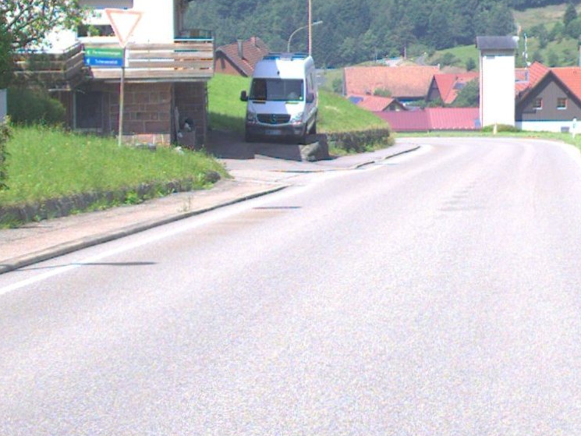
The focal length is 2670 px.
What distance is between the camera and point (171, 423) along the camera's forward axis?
525 inches

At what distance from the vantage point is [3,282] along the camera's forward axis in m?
24.5

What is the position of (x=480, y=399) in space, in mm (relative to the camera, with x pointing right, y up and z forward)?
(1028, -978, 14469)

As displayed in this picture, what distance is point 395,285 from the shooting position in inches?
932

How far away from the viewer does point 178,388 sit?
15.1 m

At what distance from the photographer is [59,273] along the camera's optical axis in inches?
1010

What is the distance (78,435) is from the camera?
13.0 metres

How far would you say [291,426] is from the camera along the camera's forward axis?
13.3 metres

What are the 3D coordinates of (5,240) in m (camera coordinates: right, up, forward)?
(-3.21, -0.25, 30.53)

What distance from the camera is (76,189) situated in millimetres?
37708

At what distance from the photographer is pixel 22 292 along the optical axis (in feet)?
76.9
